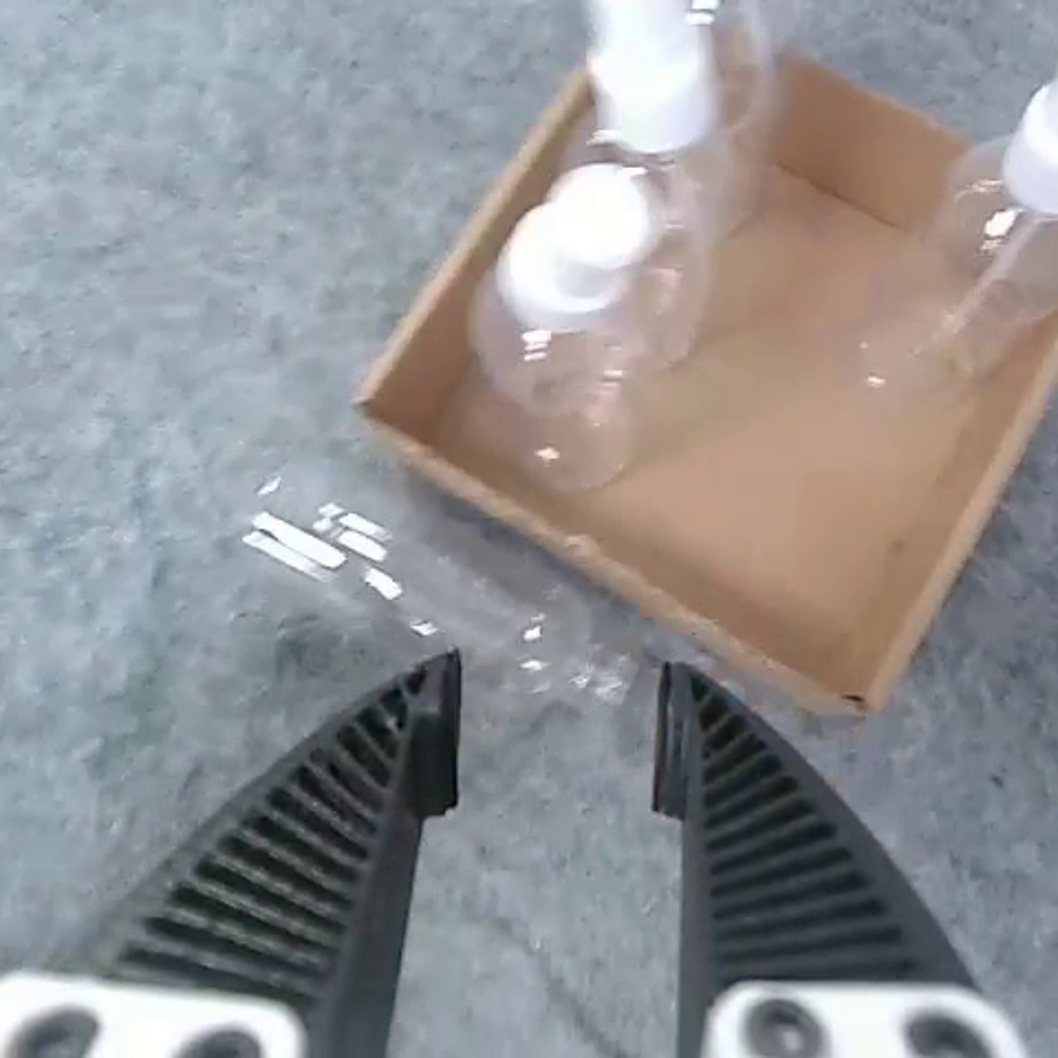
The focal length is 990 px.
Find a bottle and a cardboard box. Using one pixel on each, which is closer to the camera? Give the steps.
Bottle: at (1048, 186), depth ≈ 23.3 cm
Cardboard box: at (799, 527), depth ≈ 33.9 cm
Depths: 23.3 < 33.9
Closer to the camera: bottle
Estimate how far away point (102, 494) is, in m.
0.344
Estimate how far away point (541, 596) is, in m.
0.331
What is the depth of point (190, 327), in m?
0.363
